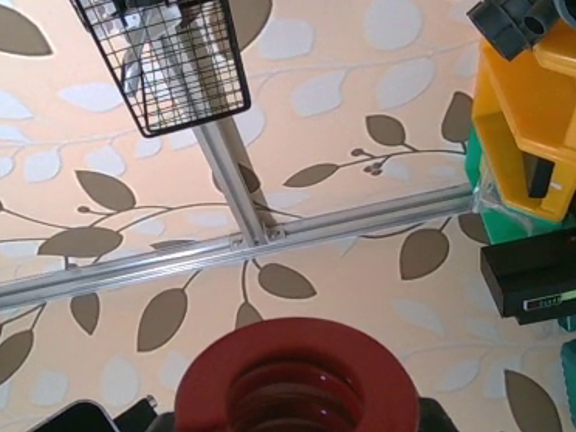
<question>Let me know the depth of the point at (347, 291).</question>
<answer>Approximately 35.3 inches.</answer>
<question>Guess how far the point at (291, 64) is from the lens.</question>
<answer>Approximately 26.2 inches.</answer>
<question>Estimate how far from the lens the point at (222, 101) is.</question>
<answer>Approximately 20.6 inches.</answer>
